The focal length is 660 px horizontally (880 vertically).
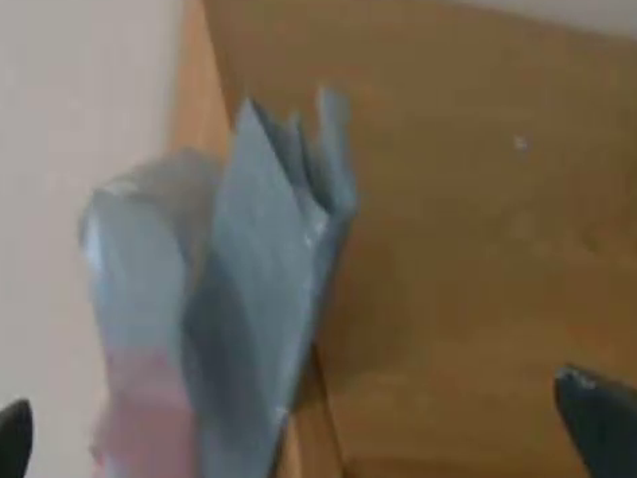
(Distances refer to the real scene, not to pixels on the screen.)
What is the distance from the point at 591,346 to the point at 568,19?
0.317 meters

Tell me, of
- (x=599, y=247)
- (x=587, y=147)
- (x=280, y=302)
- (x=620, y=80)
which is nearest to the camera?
(x=280, y=302)

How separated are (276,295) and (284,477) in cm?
4.0

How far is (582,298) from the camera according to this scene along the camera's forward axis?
282 millimetres

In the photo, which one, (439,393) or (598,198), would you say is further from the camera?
(598,198)

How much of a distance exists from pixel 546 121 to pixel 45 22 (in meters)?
0.312

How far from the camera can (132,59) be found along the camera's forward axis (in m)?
0.447

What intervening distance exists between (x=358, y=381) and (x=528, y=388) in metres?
0.065

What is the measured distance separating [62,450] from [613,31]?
0.540 metres

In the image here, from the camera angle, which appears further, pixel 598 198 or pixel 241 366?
pixel 598 198

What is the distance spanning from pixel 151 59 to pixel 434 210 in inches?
9.59

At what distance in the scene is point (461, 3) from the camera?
0.494 meters

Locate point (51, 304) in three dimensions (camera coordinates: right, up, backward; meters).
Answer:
(-0.219, -0.040, -0.514)

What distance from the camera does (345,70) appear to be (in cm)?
35.8

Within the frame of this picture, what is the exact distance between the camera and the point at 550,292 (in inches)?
10.92

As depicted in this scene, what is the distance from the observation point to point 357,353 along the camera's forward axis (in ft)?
0.700

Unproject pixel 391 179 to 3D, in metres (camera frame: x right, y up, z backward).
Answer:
(0.031, 0.019, -0.298)

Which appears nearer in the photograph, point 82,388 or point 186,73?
point 186,73

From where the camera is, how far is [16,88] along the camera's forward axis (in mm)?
433

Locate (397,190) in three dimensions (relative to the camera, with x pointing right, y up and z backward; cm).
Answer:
(3.4, 1.5, -29.4)

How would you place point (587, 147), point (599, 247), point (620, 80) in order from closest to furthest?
1. point (599, 247)
2. point (587, 147)
3. point (620, 80)

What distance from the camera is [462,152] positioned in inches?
13.26

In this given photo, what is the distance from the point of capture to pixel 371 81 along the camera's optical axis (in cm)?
36.0
